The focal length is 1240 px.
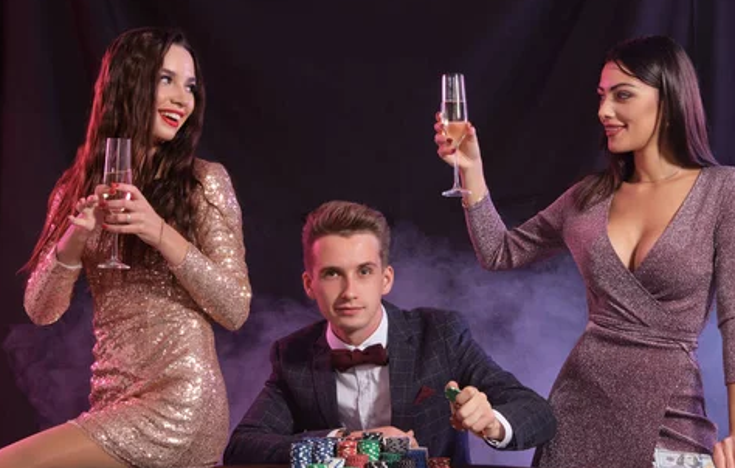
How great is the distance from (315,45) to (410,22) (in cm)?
41

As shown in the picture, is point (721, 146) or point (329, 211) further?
point (721, 146)

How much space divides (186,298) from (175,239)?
0.76 ft

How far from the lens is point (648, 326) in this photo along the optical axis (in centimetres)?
343

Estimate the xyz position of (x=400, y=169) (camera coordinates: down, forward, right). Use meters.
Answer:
(-0.27, 5.17, 0.14)

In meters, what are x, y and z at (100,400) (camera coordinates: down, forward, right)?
(0.45, 3.39, -0.73)

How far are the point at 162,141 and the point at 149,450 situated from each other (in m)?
0.88

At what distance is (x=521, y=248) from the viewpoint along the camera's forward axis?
3885 millimetres

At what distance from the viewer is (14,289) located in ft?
16.8

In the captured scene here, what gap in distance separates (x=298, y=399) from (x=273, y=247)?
1.79 meters

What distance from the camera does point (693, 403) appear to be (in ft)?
11.2

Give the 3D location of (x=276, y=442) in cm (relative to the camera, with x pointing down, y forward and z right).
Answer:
(54, 323, -24)

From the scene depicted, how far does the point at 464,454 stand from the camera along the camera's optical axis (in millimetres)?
3662

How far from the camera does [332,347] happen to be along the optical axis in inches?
140

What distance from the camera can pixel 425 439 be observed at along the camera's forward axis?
11.5 feet

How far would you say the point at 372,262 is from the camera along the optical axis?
11.4 ft

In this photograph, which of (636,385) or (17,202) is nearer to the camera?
(636,385)

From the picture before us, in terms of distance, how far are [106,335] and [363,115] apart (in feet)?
6.80

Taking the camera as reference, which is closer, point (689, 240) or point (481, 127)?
point (689, 240)

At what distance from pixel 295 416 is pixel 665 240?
1158mm

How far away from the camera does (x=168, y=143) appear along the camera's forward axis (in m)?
3.53
